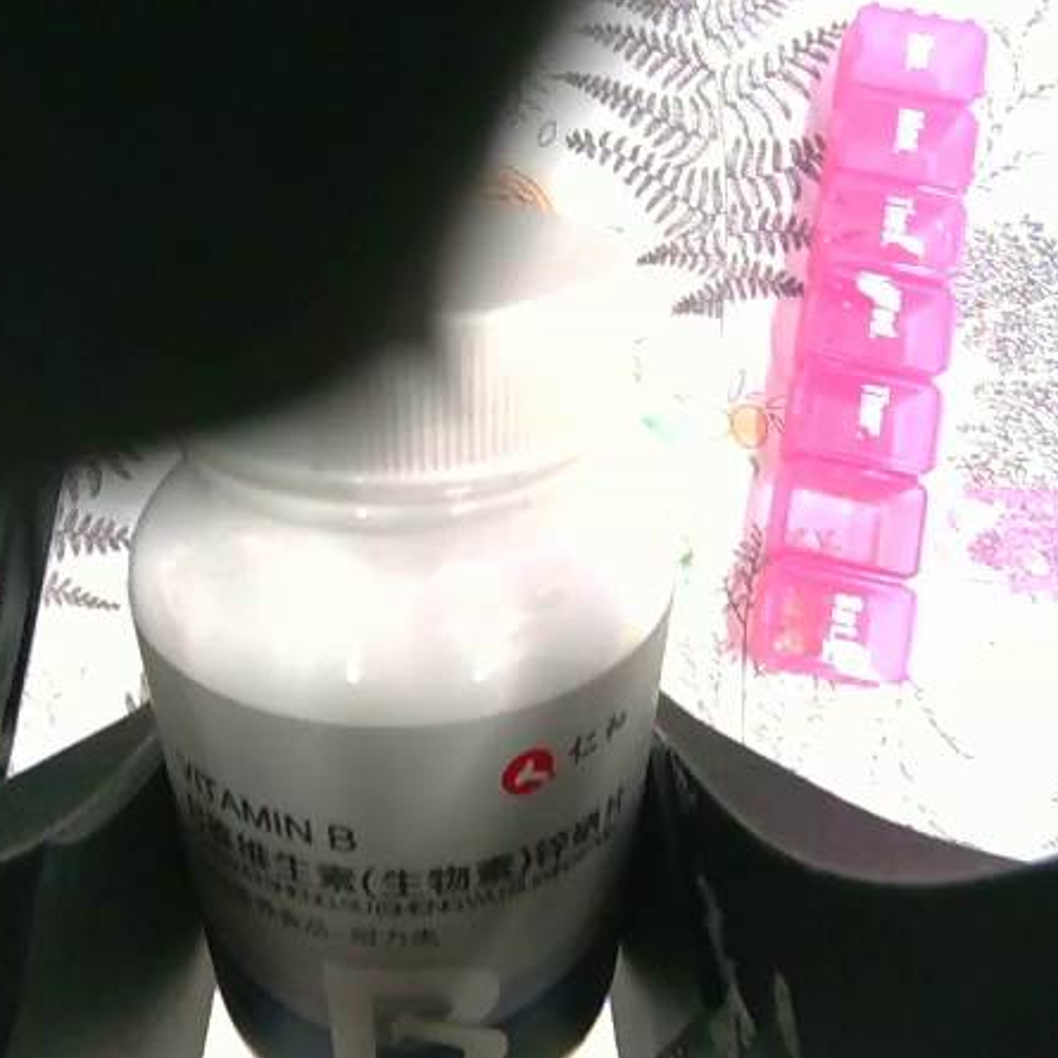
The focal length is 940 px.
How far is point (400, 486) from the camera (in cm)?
6.6
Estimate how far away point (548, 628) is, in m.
0.070
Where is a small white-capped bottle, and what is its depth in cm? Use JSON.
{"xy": [405, 576], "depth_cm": 6.8}
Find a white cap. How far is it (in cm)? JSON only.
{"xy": [521, 379], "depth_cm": 6.5}
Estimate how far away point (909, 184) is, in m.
0.262
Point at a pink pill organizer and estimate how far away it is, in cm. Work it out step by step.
Position in the image: (833, 616)
Opposite edges: (799, 335), (947, 356)
Size in pixels = √((947 − 799)² + (356 − 335)²) = 149 px
True size ≈ 4.0 cm
Depth = focal length × true size / size in pixels = 940 × 4.0 / 149 = 25.2 cm
